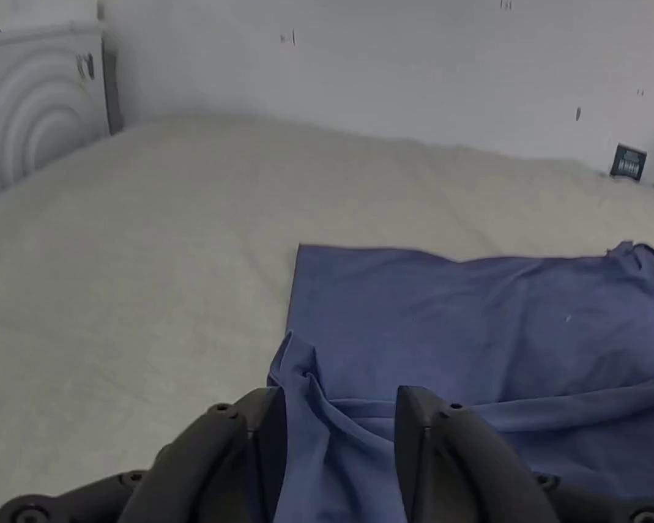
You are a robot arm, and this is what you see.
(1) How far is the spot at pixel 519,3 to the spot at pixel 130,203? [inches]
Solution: I get 45.1 inches.
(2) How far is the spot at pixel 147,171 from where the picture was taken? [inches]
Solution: 22.1 inches or so.
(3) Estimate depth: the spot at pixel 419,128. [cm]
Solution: Looks like 100.4 centimetres.
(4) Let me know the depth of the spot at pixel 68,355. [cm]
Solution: That's 24.0 centimetres.
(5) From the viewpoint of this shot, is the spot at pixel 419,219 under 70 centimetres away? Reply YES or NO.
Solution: YES
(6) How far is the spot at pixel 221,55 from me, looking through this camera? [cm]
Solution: 92.5 centimetres, roughly.
